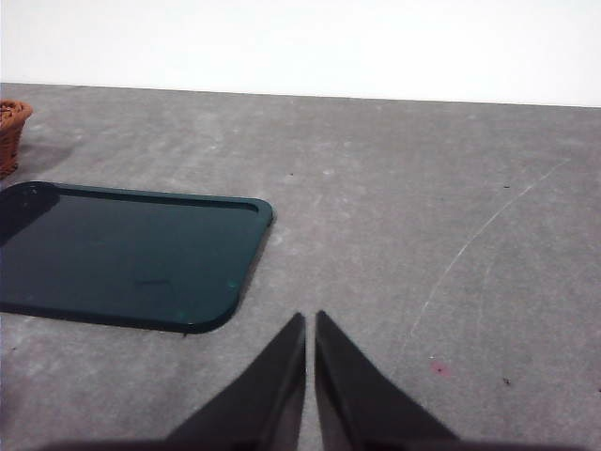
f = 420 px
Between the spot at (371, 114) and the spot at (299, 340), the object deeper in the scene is the spot at (371, 114).
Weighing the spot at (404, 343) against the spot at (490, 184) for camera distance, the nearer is the spot at (404, 343).
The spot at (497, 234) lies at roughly 15 inches from the camera.
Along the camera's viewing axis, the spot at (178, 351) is 10 inches out.
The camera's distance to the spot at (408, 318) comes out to 11 inches.
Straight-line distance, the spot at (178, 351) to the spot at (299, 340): 7 inches.
